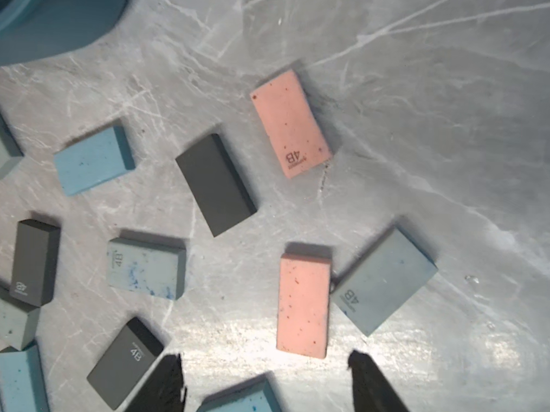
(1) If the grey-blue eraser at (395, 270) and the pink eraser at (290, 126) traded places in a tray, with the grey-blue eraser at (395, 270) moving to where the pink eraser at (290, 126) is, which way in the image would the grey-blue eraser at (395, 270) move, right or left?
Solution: left
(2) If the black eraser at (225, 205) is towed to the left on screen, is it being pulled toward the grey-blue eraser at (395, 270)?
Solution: no
